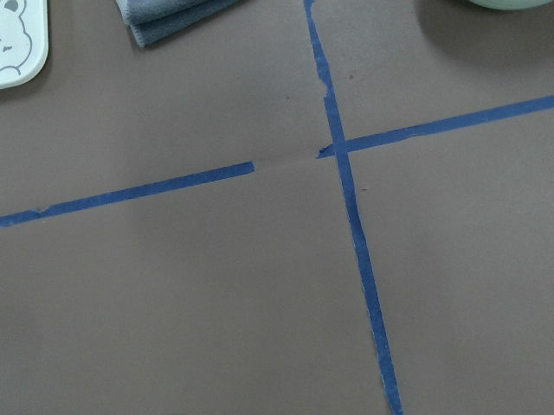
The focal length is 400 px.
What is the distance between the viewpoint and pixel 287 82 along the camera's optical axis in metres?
0.340

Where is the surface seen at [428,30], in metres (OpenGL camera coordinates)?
(0.124, 0.145, -0.330)

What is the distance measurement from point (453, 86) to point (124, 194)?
0.940 ft

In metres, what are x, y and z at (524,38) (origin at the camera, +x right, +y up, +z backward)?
(0.197, 0.134, -0.319)

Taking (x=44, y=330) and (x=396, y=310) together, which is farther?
(x=44, y=330)

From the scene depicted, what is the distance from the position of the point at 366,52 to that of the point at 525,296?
226 mm

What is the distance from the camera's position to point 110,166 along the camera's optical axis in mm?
350

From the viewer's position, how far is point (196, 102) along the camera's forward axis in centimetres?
34.8

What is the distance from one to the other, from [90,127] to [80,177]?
0.046 metres

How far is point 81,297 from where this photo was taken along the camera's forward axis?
1.101 ft

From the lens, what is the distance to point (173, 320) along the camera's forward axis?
32.3 centimetres

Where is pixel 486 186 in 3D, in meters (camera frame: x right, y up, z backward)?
(0.159, 0.015, -0.306)

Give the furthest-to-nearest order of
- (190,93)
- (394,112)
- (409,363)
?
(190,93)
(394,112)
(409,363)

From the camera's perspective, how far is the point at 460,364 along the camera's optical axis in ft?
0.950

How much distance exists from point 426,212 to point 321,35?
172mm

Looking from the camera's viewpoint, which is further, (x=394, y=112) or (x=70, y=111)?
(x=70, y=111)

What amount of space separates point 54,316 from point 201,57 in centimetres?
25.6

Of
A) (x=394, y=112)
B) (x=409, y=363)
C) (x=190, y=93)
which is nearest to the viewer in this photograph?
(x=409, y=363)

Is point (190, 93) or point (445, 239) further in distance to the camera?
point (190, 93)

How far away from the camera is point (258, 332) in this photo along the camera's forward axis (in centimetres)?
31.2

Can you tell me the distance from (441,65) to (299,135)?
0.421 ft

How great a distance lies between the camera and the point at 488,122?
313 millimetres

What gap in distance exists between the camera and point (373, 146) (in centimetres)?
32.2
